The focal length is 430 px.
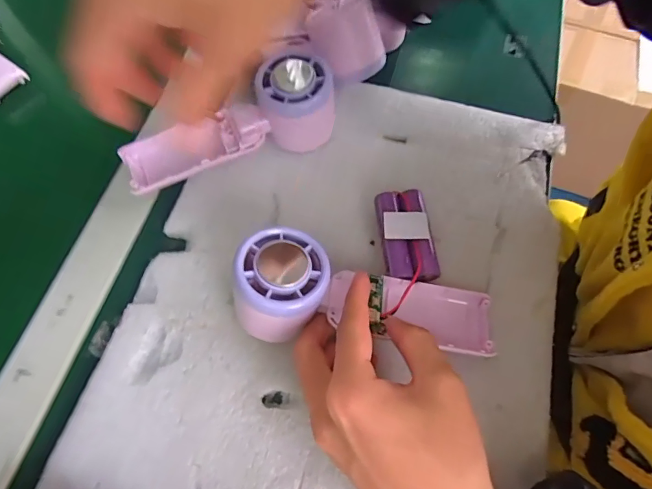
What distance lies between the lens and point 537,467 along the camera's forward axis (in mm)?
251

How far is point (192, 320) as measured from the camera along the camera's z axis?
0.940ft

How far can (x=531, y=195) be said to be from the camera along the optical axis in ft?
1.06

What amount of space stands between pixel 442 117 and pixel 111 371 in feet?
1.02

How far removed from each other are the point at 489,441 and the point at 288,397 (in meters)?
0.12

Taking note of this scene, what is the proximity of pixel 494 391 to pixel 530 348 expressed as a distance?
39 millimetres

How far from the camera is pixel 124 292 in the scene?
1.003 feet

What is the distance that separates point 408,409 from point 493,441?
0.308 feet

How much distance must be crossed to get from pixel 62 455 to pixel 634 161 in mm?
409

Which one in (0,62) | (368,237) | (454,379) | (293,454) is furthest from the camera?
(0,62)

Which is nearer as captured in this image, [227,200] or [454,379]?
[454,379]

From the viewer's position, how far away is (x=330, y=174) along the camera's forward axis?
1.091 feet

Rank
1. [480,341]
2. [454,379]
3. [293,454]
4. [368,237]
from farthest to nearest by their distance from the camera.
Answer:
[368,237]
[480,341]
[293,454]
[454,379]

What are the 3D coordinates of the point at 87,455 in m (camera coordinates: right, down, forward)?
(-0.141, 0.125, 0.251)

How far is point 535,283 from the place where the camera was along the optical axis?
0.969ft

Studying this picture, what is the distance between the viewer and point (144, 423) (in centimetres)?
26.1

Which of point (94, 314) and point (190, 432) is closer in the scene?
point (190, 432)

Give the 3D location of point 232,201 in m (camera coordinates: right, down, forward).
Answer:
(-0.072, -0.033, 0.326)

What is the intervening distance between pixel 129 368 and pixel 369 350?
0.16 meters

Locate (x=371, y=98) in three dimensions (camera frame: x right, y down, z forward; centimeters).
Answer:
(3.8, -12.3, 35.9)

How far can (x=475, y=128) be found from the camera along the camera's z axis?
0.35 m

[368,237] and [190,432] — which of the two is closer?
[190,432]

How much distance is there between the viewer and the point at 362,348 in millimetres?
221
